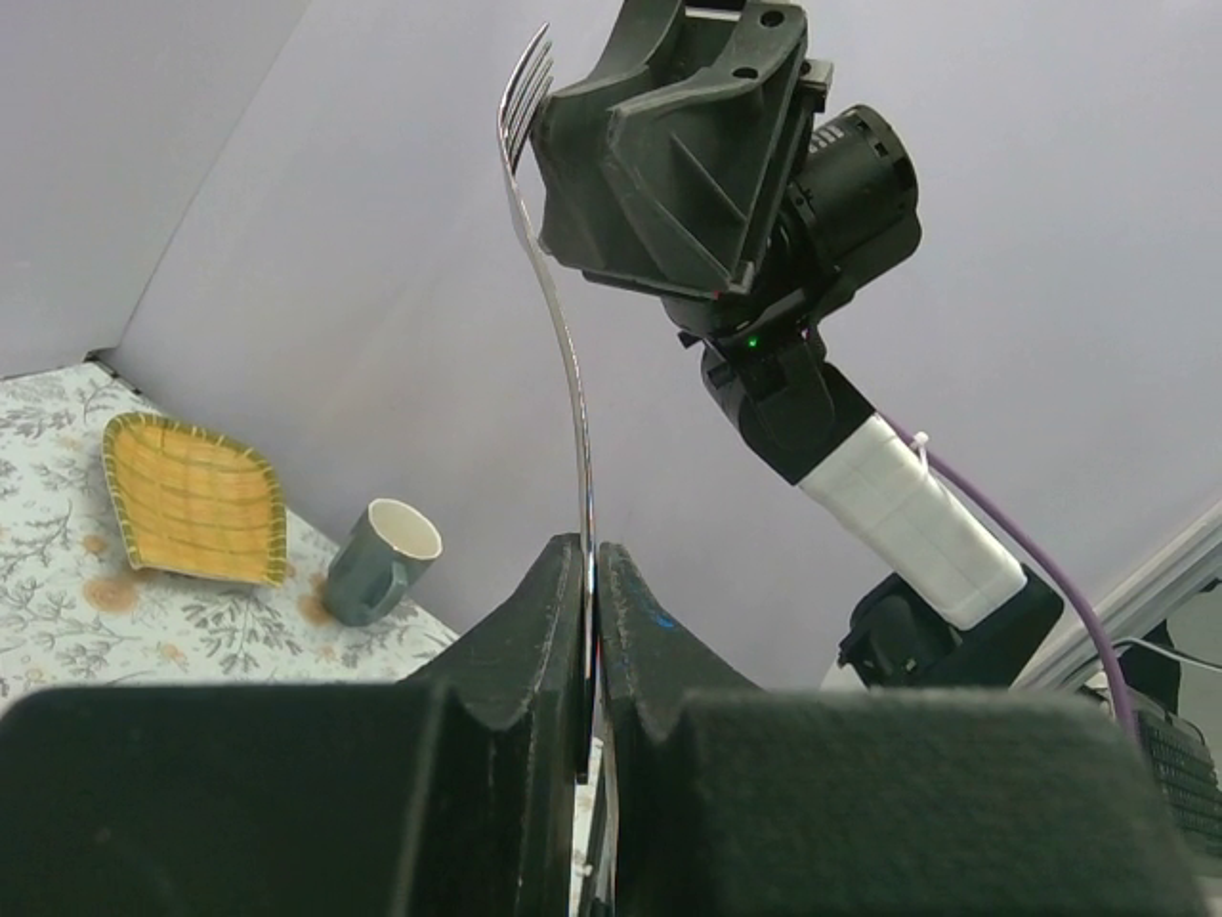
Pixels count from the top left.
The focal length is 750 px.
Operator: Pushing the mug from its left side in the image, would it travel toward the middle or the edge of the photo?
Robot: The middle
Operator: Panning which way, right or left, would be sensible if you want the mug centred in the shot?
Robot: Left
